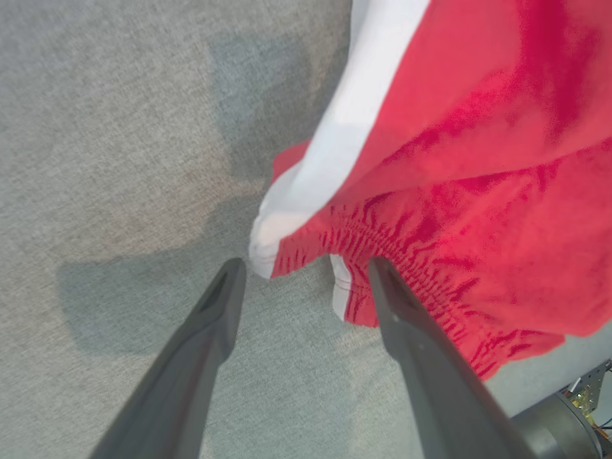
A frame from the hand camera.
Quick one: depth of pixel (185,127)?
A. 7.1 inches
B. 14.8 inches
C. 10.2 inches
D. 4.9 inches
D. 4.9 inches
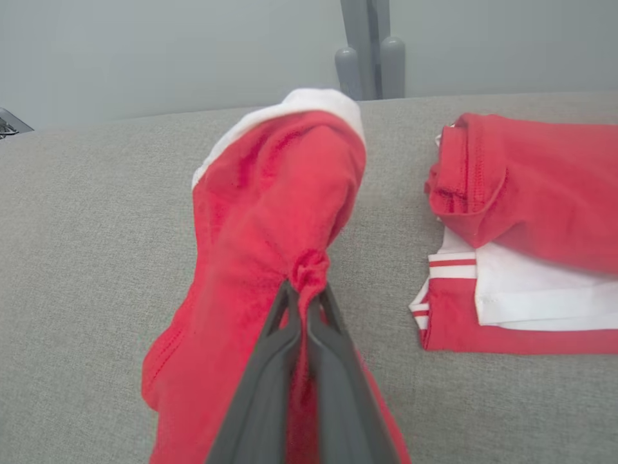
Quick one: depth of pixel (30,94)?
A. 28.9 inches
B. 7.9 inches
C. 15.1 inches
A. 28.9 inches
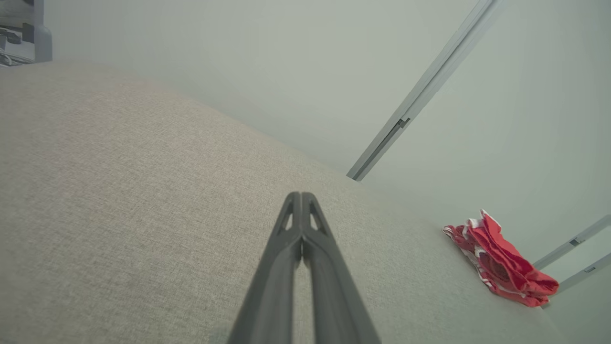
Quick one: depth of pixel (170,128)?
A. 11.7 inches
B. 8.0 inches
A. 11.7 inches
